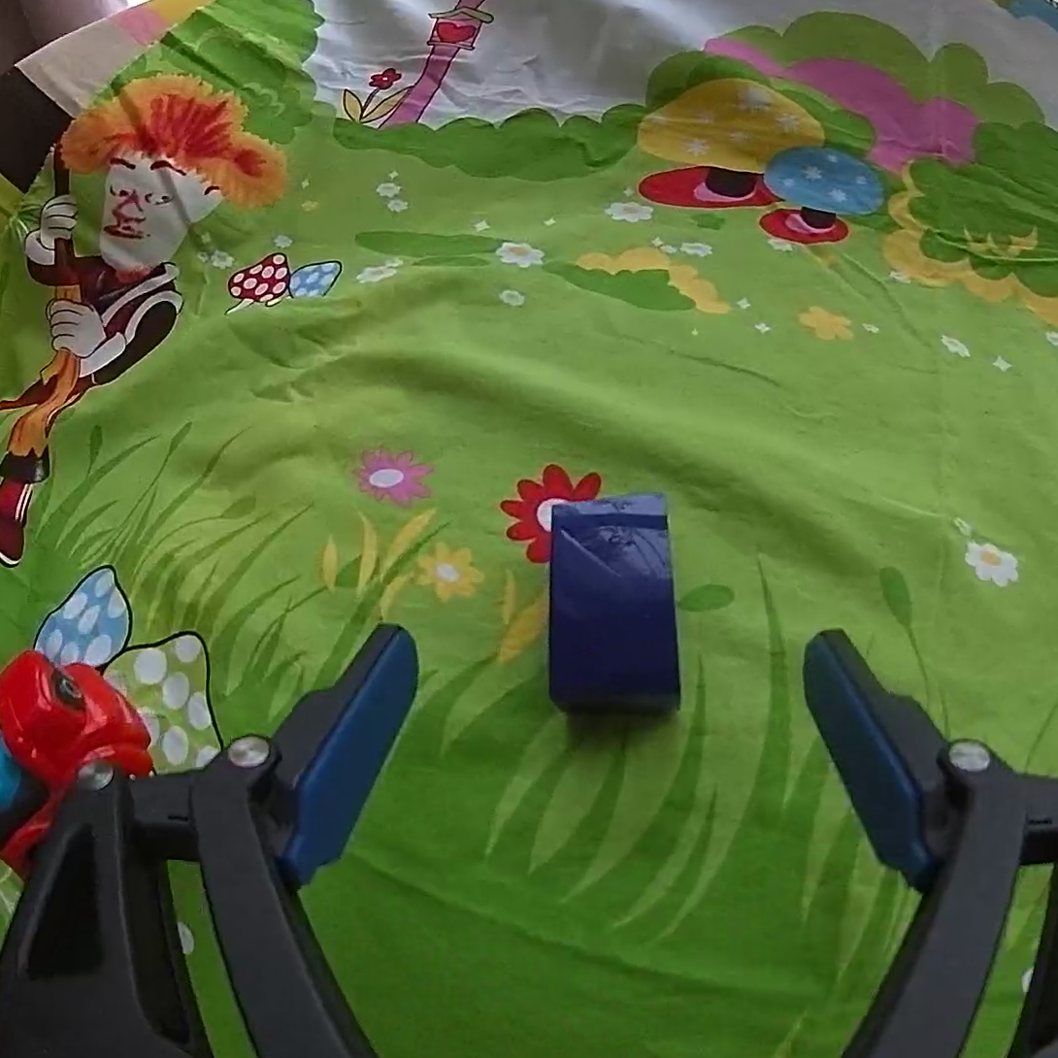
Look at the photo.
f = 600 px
In reality, the dark blue block at (611,564) is 27 millimeters wide.
Looking through the camera, the dark blue block at (611,564) is about 133 millimeters away.
